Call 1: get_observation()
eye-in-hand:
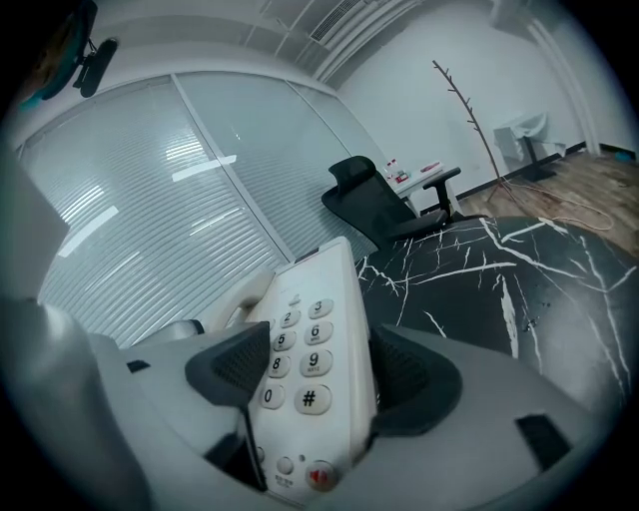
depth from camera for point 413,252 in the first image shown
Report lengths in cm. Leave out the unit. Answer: 35.2
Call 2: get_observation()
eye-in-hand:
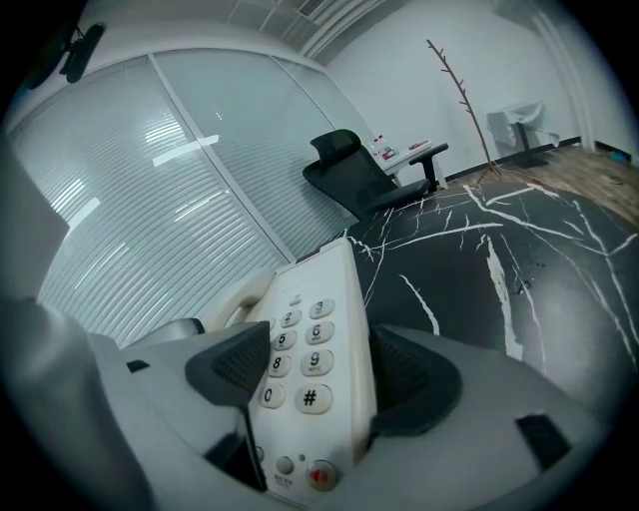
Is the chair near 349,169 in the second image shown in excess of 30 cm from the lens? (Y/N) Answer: Y
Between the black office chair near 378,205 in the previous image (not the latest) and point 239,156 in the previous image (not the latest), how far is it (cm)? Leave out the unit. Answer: 78.4
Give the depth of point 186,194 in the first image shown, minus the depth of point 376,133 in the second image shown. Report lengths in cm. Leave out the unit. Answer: -124.8
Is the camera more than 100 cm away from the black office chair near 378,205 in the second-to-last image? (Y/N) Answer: N
